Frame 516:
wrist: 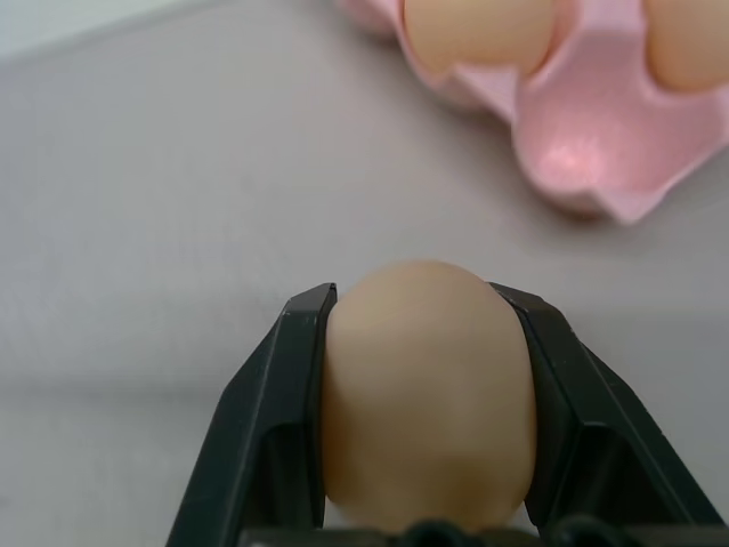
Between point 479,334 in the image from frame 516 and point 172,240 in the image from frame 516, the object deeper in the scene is point 172,240 in the image from frame 516.
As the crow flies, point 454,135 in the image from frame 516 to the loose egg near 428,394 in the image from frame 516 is 100 mm.
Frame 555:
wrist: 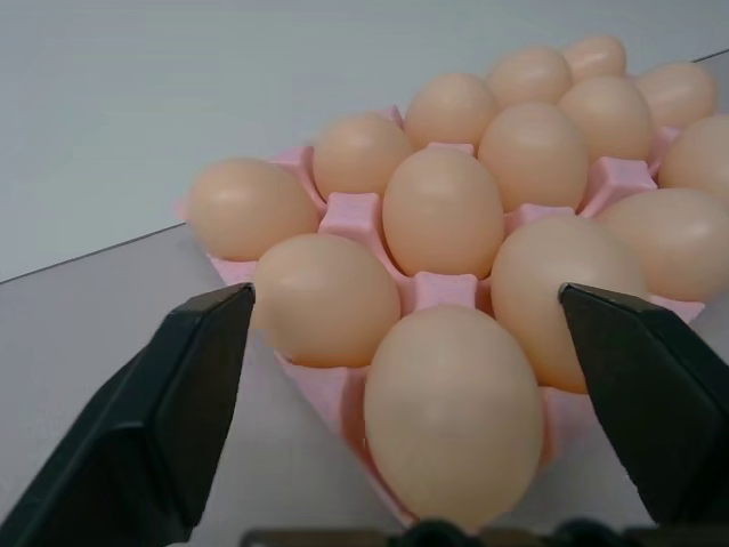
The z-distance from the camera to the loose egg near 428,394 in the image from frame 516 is 67 mm.
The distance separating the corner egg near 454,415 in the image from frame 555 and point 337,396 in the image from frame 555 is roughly 35 mm.
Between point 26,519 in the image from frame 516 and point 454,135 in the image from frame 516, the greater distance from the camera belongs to point 454,135 in the image from frame 516.
